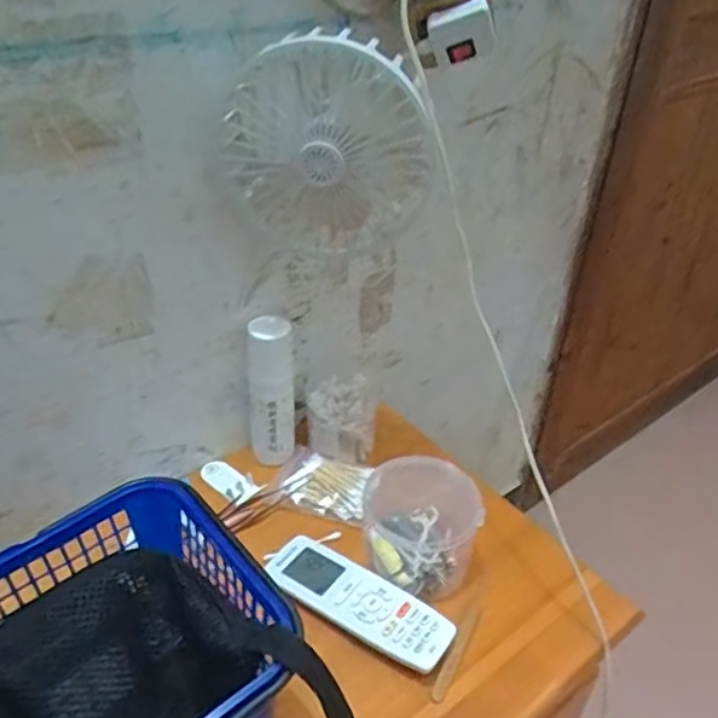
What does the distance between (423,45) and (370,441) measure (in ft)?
1.205

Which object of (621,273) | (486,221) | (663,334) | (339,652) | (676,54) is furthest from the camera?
(663,334)

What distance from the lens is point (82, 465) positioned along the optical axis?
1.927 ft

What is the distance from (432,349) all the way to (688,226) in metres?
0.586

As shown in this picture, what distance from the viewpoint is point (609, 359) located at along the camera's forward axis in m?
1.172

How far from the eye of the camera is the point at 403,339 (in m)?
0.771

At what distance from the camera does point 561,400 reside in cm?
111.8

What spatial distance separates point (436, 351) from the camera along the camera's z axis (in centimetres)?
82.0

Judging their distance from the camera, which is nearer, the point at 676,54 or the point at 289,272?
the point at 289,272

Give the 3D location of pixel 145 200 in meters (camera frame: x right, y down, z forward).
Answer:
(-0.156, -0.116, 0.499)

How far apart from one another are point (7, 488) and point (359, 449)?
1.035 feet

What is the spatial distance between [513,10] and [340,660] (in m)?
0.579

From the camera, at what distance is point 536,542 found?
614 millimetres

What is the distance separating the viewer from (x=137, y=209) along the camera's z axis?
49.8cm

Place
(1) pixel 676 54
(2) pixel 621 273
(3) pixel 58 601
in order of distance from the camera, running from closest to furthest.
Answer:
(3) pixel 58 601, (1) pixel 676 54, (2) pixel 621 273

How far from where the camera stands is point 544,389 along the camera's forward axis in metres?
1.060

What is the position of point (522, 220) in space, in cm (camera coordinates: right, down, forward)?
(19.3, -16.3, 80.3)

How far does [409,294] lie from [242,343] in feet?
0.667

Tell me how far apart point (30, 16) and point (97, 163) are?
3.74 inches

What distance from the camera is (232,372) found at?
2.095 ft

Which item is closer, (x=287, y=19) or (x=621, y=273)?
(x=287, y=19)

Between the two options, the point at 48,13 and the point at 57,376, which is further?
the point at 57,376

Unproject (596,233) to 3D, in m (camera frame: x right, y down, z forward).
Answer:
(0.326, -0.171, 0.936)
